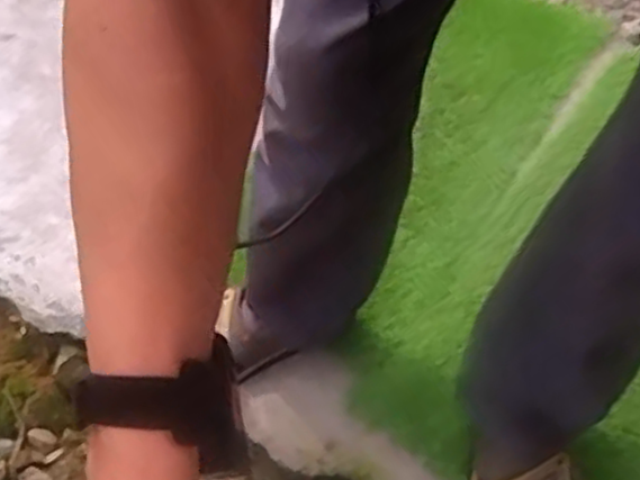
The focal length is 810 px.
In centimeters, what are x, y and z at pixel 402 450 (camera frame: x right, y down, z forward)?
(9.1, 24.5, 96.7)

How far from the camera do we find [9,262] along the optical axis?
1075 mm

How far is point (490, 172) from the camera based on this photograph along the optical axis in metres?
1.238

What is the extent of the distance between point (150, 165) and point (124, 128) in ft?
0.059

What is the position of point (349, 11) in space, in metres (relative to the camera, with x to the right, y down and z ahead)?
(0.017, -0.161, 0.606)

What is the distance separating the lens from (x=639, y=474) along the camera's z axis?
97.7 cm

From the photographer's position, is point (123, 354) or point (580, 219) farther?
point (580, 219)

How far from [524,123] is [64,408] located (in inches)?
31.17

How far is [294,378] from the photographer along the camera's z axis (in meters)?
0.994

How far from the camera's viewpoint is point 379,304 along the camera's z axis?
1076 millimetres

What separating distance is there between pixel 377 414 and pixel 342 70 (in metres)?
0.500

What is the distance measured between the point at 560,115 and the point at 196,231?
3.546 ft

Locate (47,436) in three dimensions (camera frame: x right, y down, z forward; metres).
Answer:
(-0.368, 0.268, 1.047)

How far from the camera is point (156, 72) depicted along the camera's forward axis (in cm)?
31.8

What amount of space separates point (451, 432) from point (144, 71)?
0.749 m

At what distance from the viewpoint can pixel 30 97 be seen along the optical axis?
4.150 feet

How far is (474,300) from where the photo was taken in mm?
1095

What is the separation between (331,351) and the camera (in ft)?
3.366

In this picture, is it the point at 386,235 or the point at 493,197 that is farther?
the point at 493,197

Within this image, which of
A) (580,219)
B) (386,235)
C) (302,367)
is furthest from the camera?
(302,367)

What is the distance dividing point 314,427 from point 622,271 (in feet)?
1.392

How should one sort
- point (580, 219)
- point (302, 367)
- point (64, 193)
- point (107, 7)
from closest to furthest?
1. point (107, 7)
2. point (580, 219)
3. point (302, 367)
4. point (64, 193)
